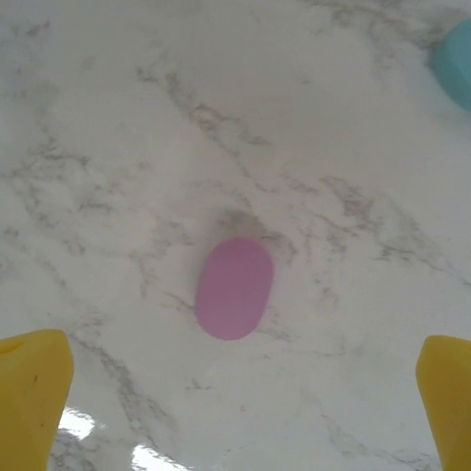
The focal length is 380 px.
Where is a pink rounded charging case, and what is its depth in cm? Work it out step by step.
Location: (236, 277)
Edges: (221, 339), (246, 238)
Size in the image = √((246 − 221)² + (339 − 238)²) = 104 px
Real size ≈ 5.9 cm
Depth = focal length × real size / size in the image = 380 × 5.9 / 104 = 21.6 cm
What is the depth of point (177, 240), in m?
0.241
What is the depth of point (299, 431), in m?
0.238
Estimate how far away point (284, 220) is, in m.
0.247
